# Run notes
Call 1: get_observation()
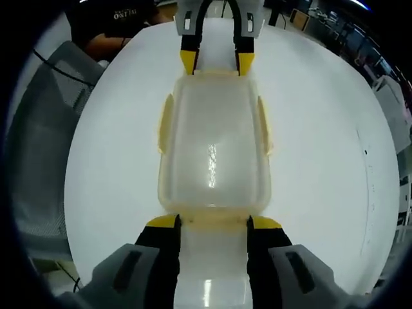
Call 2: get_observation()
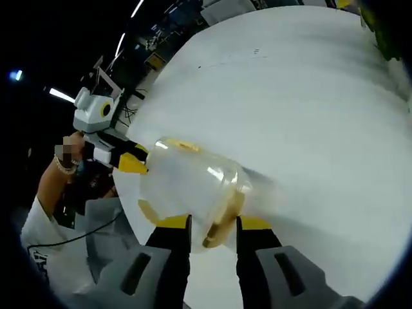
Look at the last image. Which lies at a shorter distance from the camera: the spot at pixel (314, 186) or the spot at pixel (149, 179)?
the spot at pixel (314, 186)
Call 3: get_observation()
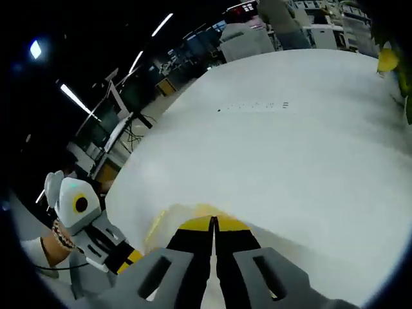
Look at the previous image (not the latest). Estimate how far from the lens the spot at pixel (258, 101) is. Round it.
22 cm
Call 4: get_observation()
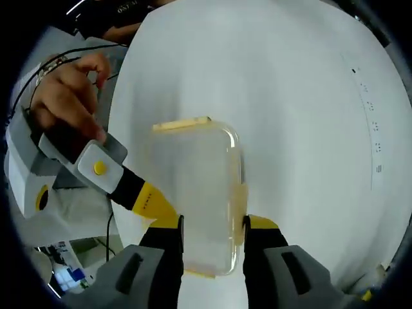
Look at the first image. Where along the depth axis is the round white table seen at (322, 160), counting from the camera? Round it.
14 cm
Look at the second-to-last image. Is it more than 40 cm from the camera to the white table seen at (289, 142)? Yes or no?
no
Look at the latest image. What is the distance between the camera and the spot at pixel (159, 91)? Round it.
22 cm
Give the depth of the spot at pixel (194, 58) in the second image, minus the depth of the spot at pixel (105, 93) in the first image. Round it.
31 cm
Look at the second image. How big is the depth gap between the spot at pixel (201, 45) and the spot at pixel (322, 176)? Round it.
39 cm
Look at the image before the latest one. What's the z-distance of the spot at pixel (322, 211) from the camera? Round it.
13 cm
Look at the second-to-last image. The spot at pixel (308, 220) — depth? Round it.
14 cm
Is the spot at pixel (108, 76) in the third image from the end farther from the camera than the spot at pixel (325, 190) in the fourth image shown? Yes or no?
yes
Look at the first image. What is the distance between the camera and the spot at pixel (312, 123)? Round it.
15 cm
